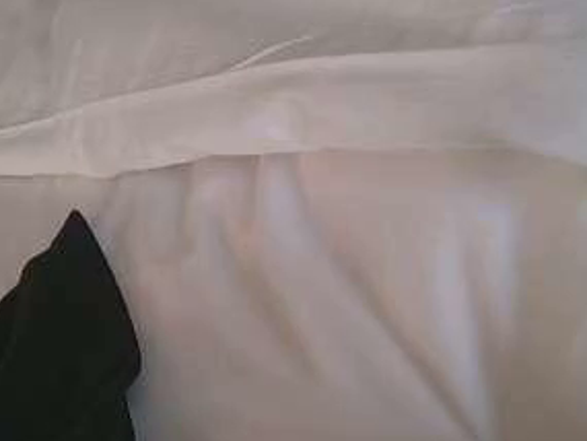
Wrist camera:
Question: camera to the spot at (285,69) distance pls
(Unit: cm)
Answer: 26.8 centimetres

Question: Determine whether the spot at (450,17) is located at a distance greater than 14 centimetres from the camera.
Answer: yes

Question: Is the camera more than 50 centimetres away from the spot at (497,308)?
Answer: no

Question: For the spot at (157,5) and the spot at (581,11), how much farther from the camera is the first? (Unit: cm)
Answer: 14.7 centimetres

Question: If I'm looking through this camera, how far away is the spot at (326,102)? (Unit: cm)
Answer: 25.6 centimetres

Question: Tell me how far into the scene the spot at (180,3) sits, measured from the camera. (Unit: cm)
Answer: 34.1 centimetres

